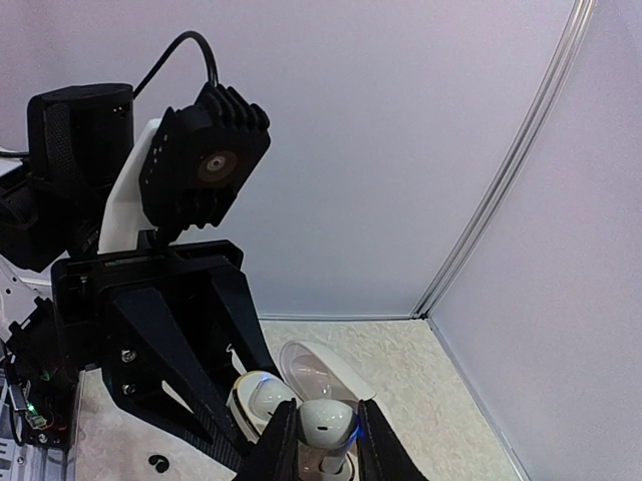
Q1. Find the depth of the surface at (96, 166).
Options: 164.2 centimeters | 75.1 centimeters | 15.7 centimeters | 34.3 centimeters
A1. 15.7 centimeters

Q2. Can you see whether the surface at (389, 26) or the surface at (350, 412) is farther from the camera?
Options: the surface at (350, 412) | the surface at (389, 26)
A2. the surface at (389, 26)

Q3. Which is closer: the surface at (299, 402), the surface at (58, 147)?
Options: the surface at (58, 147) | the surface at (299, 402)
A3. the surface at (299, 402)

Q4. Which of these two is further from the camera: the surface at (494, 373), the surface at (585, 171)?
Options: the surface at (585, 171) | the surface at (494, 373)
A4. the surface at (494, 373)

